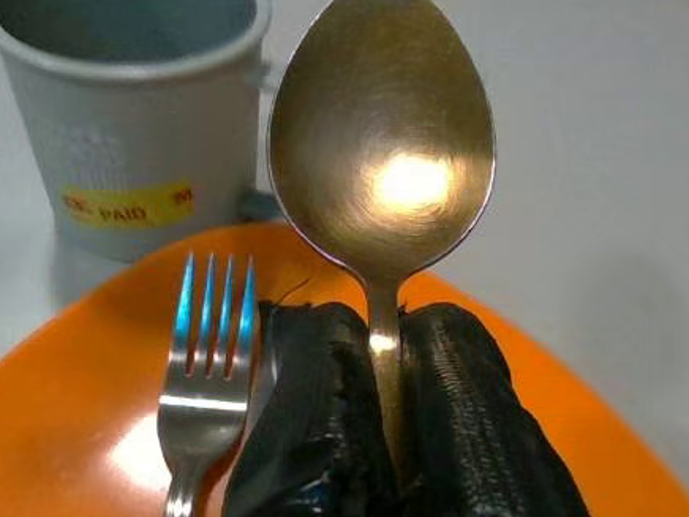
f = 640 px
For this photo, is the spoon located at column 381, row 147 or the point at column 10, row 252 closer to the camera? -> spoon located at column 381, row 147
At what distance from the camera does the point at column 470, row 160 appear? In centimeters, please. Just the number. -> 12.3
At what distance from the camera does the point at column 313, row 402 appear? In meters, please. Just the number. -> 0.070
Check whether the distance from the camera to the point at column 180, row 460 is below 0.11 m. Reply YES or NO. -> NO
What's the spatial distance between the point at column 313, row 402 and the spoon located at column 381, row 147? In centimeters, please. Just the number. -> 6.5
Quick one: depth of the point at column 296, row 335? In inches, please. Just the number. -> 3.5
